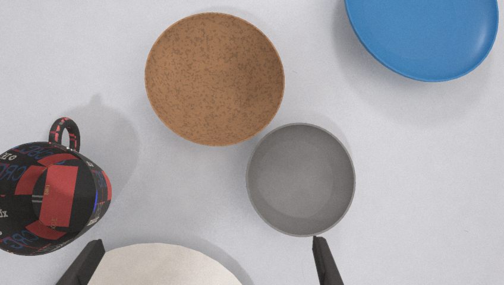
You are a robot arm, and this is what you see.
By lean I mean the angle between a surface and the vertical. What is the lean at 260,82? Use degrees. 48
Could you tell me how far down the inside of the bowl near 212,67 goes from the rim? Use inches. 1.5
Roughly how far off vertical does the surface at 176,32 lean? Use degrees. 32
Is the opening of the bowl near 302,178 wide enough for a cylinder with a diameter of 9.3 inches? No.
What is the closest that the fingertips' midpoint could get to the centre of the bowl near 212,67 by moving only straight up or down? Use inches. 5.5
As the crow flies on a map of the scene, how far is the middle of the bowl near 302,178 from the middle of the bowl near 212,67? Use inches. 5.6
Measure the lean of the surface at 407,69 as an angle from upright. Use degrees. 63
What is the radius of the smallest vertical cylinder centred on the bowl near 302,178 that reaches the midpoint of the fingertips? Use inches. 4.3
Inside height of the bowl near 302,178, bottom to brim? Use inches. 1.0
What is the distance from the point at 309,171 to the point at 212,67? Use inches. 6.7
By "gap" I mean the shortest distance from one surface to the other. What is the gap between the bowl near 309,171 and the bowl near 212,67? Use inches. 0.4
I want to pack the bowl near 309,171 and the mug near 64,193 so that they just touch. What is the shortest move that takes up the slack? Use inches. 5.4
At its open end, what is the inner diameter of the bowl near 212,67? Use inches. 5.7
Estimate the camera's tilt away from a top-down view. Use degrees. 12
